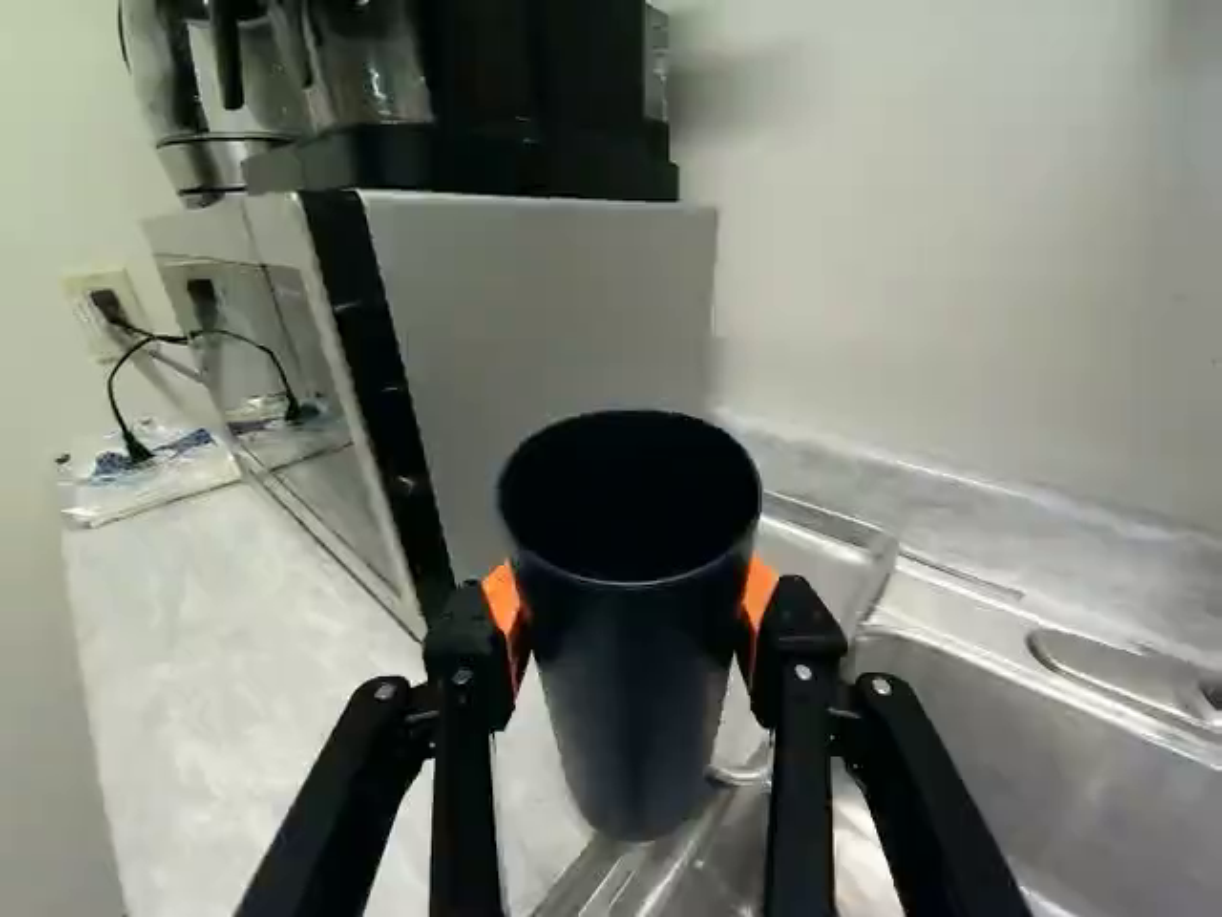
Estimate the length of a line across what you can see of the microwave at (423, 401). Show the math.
Real span ~ 28.9 cm
Edges: (416, 635), (431, 194)
Span in the image = sqrt((431 - 416)**2 + (635 - 194)**2) = 441 px
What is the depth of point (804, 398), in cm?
52.7
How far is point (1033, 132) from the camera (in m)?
0.335
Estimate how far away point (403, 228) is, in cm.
23.2
